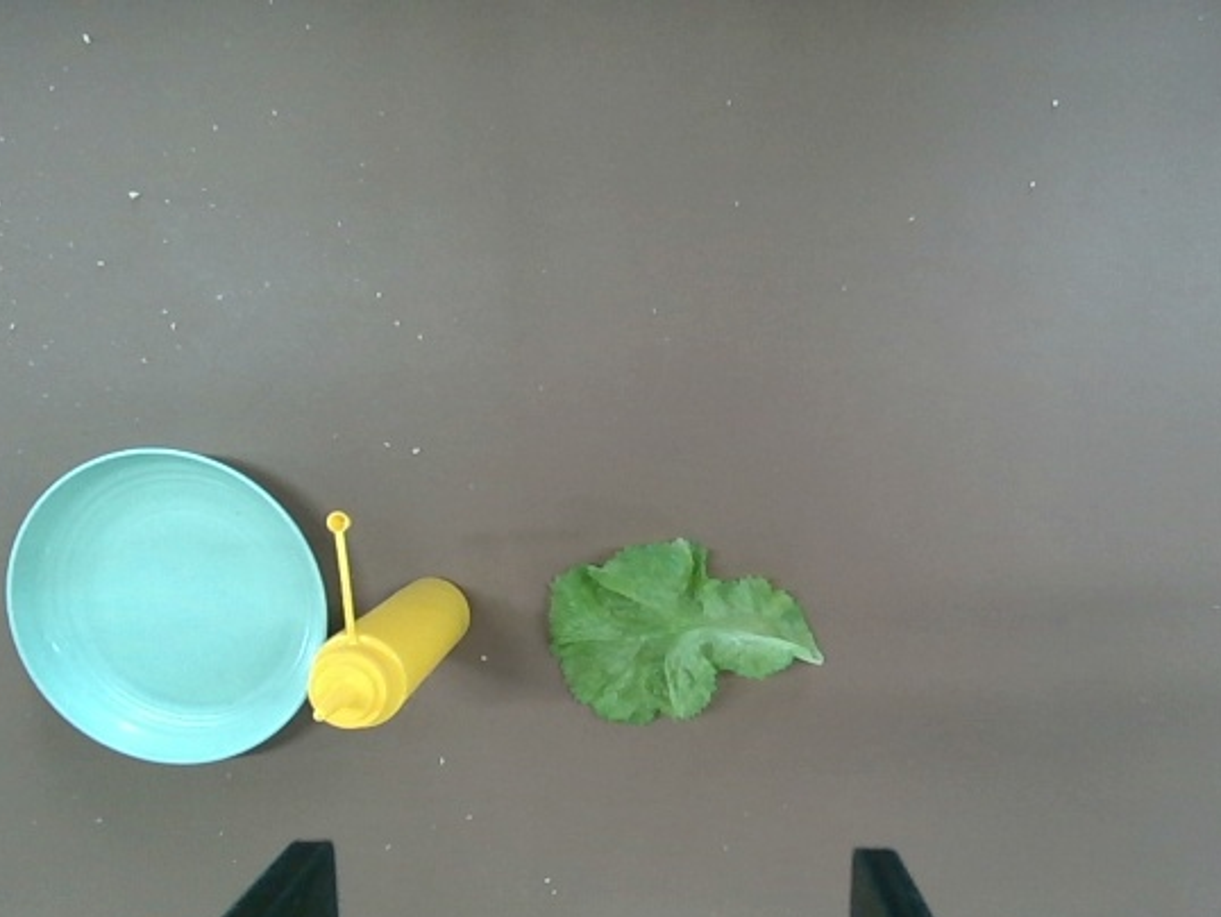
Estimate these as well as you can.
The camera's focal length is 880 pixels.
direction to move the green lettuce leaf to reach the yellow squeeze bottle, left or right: left
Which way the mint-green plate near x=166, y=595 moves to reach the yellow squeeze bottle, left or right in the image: right.
